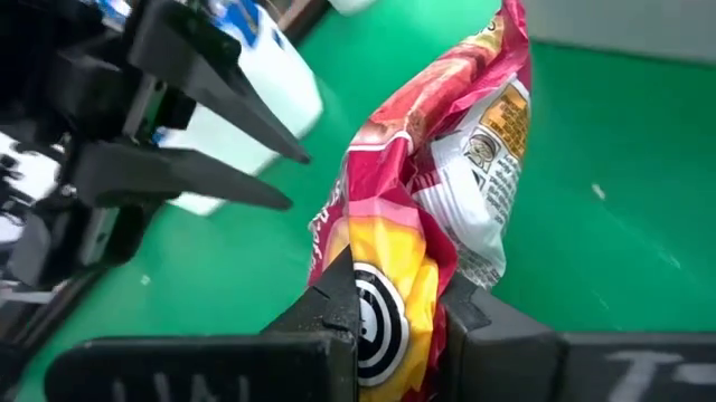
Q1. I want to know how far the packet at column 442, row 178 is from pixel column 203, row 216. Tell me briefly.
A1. My estimate is 0.384 m.

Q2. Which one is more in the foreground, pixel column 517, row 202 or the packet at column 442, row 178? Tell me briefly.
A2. The packet at column 442, row 178 is nearer.

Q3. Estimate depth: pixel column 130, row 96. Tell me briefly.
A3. Approximately 0.155 m.

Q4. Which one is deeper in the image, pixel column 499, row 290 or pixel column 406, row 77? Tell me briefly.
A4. My answer is pixel column 406, row 77.

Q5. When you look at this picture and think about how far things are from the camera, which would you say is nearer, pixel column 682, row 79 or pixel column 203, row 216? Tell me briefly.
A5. Closer: pixel column 682, row 79

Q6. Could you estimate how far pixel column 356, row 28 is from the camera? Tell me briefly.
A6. It's roughly 0.439 m from the lens.

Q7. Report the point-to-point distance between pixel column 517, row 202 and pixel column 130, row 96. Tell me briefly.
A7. approx 0.181 m

